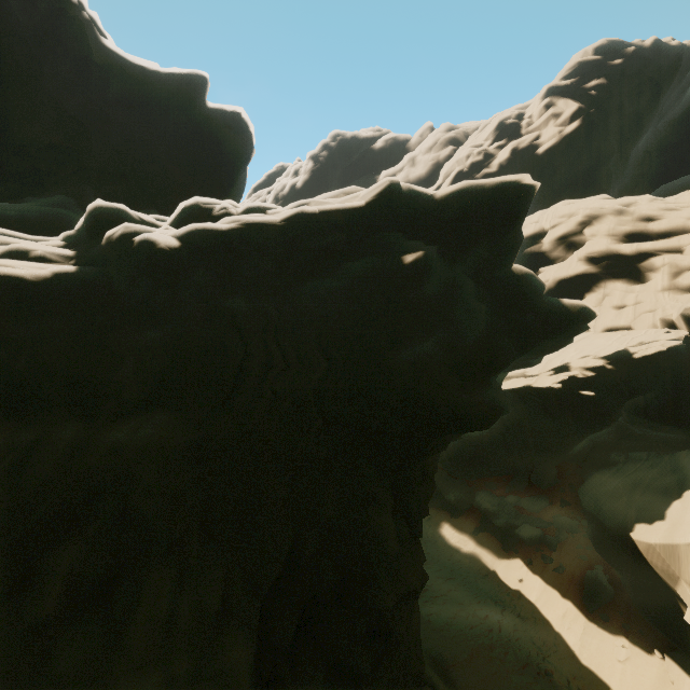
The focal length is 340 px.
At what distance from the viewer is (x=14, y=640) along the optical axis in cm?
548

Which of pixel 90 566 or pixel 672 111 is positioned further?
pixel 672 111

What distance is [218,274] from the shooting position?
877 centimetres

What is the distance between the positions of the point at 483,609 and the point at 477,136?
6776 centimetres

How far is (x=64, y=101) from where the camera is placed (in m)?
27.6

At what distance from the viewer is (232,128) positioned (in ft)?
120

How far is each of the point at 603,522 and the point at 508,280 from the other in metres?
13.6

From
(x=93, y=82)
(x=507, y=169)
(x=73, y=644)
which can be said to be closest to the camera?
(x=73, y=644)

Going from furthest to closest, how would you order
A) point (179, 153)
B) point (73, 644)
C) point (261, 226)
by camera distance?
point (179, 153) → point (261, 226) → point (73, 644)

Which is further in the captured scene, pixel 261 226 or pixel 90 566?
pixel 261 226

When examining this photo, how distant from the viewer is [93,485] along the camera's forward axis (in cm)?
708

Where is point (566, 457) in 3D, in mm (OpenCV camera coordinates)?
(15643, 7955, 24359)

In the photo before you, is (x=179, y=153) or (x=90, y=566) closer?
(x=90, y=566)

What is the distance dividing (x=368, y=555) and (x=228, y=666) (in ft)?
11.3

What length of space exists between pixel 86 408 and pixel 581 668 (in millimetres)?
20928

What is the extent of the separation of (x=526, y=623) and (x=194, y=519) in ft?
58.5

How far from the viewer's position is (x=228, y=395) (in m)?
9.91

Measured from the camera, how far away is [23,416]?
763 cm

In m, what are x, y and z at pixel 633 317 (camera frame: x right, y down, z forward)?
(19.15, -1.83, 22.91)

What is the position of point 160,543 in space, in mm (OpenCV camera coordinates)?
(-3766, 4052, 7027)

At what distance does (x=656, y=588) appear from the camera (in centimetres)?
1403

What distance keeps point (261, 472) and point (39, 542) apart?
427 cm

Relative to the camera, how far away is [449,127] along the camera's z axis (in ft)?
230
